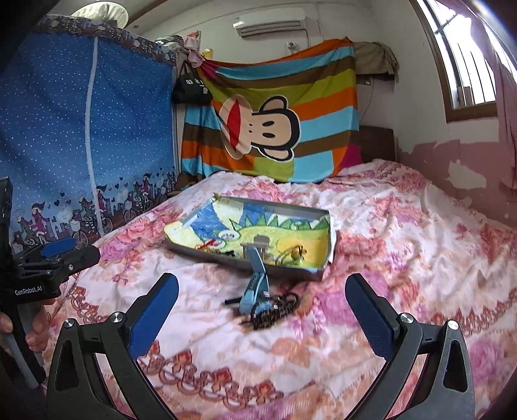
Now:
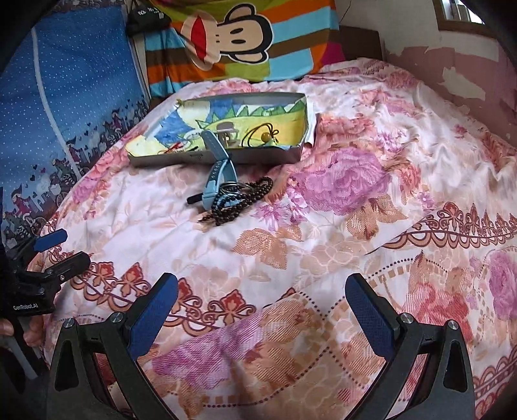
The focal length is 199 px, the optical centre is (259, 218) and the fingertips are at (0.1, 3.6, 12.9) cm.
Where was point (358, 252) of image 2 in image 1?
[363, 356]
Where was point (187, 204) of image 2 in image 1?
[224, 304]
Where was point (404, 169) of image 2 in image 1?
[405, 288]
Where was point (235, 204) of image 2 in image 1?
[270, 315]
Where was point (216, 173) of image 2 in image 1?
[254, 285]
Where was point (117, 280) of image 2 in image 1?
[165, 358]
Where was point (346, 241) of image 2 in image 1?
[354, 348]
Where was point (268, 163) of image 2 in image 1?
[295, 278]
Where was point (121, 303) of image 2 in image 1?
[170, 377]
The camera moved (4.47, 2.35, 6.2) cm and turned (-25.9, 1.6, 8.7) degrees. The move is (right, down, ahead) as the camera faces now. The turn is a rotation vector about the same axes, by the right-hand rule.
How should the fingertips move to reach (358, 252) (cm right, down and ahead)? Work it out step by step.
Match in image 1: (363, 356)
Lens distortion: too large to triangulate
Depth by eye ~ 15.5 cm
Right of the camera ~ 8.6 cm
Down from the camera ~ 3.0 cm
Offset = (right, down, depth) - fingertips = (8.6, 3.0, 15.5) - (0.1, 3.6, 12.9) = (8.5, -0.6, 2.6) cm
Would closing now pinch that exact spot? no
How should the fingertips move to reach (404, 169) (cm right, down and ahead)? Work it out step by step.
Match in image 1: (405, 288)
Lens distortion: too large to triangulate
Depth by eye ~ 20.2 cm
Right of the camera ~ 18.7 cm
Down from the camera ~ -6.3 cm
Offset = (right, down, depth) - fingertips = (18.7, -6.3, 20.2) - (0.1, 3.6, 12.9) = (18.6, -9.9, 7.3) cm
Would closing now pinch that exact spot? no
